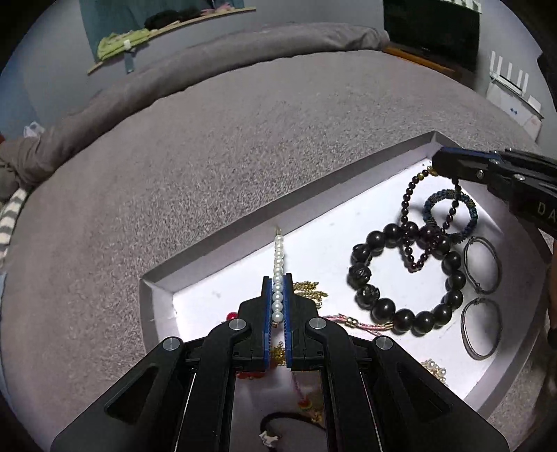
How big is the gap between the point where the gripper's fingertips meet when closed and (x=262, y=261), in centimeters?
2.6

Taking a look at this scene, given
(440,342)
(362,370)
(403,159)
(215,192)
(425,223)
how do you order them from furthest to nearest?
(215,192), (403,159), (425,223), (440,342), (362,370)

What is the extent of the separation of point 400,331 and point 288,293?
0.248ft

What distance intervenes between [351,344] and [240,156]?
21.7 cm

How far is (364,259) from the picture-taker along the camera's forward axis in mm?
129

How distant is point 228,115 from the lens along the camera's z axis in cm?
30.0

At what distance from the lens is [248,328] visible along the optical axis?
76 millimetres

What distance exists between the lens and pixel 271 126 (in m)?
0.259

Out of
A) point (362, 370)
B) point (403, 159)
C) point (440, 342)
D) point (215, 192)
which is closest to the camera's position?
point (362, 370)

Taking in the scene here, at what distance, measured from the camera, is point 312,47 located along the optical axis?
51.4 cm

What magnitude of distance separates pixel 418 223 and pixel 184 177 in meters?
0.238

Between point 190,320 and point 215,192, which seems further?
point 215,192

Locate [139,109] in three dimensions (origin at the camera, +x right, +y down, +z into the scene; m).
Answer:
(-0.394, -0.344, 0.440)

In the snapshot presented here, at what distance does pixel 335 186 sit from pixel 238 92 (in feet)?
1.142

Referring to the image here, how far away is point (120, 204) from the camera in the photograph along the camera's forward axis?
21.8 centimetres

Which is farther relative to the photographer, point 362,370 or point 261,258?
point 261,258

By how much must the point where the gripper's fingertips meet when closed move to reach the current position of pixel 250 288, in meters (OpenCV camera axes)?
(-0.019, 0.004, 0.010)

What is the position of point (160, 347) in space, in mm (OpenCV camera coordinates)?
(-43, 43, 61)

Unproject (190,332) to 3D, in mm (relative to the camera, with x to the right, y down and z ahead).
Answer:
(-61, 71, 127)

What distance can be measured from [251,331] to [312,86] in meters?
0.412

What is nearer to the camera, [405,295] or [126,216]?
[405,295]

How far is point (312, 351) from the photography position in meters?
0.067

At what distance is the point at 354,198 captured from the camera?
16.7 centimetres

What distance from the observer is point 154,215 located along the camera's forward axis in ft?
0.645

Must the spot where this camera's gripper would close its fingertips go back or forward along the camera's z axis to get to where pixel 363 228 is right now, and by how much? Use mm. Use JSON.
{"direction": "forward", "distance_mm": 21}

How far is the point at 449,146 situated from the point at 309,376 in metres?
0.232

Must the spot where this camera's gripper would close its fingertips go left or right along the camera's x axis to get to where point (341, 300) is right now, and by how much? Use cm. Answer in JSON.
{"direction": "right", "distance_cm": 4.0}
